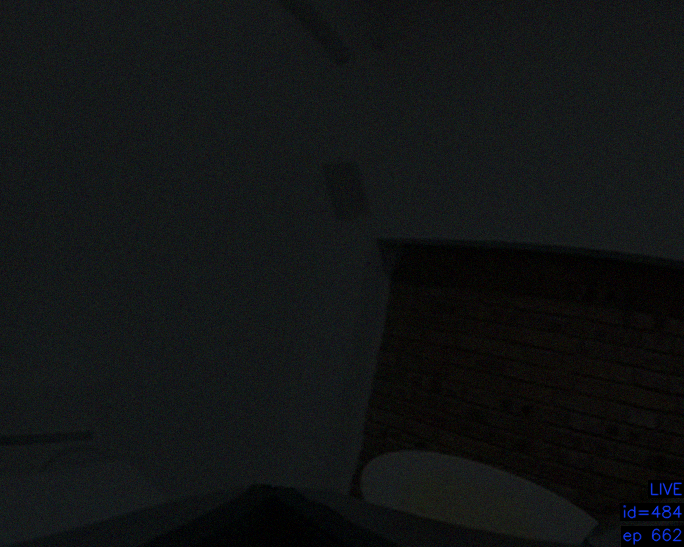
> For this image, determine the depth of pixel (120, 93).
about 0.573 m
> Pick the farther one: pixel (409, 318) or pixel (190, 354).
pixel (409, 318)
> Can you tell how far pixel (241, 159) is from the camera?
about 0.872 m
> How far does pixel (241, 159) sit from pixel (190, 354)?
about 0.539 m
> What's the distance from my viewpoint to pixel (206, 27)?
about 0.745 m
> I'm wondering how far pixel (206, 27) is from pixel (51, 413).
about 0.989 m
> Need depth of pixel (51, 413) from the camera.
about 0.433 m
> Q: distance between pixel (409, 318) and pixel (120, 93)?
about 1.157 m
